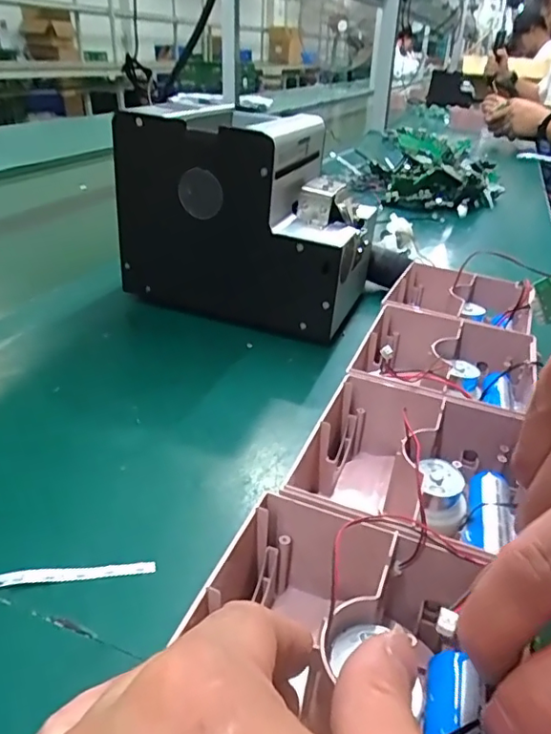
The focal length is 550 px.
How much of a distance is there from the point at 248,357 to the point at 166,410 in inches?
3.42

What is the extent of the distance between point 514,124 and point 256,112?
0.865 metres

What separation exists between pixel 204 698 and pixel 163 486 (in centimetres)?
20.0

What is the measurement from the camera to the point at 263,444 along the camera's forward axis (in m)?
0.319

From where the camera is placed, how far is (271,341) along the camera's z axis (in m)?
0.423

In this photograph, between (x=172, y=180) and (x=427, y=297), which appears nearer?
(x=172, y=180)

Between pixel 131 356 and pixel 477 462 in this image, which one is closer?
pixel 477 462

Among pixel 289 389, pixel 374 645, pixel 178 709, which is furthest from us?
pixel 289 389

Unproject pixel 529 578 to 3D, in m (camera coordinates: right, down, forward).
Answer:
(0.062, 0.052, 0.134)

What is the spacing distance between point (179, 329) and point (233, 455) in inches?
6.10

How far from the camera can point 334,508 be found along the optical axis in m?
0.210

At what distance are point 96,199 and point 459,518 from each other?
712 millimetres

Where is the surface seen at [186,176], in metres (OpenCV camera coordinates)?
(-0.063, -0.136, 0.397)

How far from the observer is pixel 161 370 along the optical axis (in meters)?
0.383

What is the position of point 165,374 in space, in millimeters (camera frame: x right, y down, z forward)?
(-75, 5, 379)

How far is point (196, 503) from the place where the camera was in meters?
0.276

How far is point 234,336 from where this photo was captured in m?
0.426

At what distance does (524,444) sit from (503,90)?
2.522 metres

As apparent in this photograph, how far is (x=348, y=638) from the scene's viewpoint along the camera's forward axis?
171mm

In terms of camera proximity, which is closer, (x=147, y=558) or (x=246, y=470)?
(x=147, y=558)

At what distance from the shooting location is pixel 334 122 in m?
2.572

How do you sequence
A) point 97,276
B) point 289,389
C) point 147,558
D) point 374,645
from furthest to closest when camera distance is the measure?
point 97,276 → point 289,389 → point 147,558 → point 374,645

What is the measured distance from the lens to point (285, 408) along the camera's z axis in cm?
35.3
